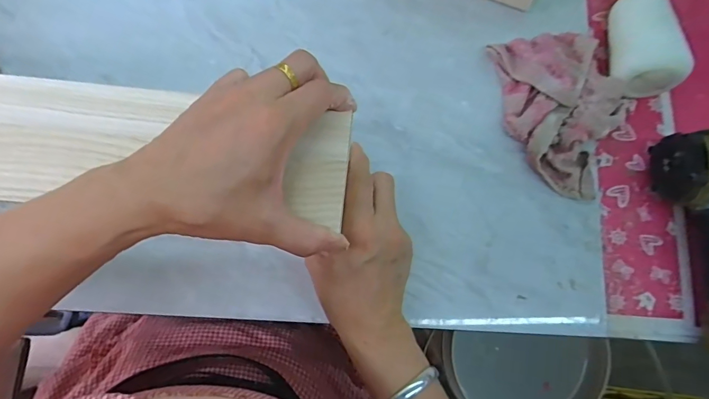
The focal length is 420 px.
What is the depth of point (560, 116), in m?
0.39
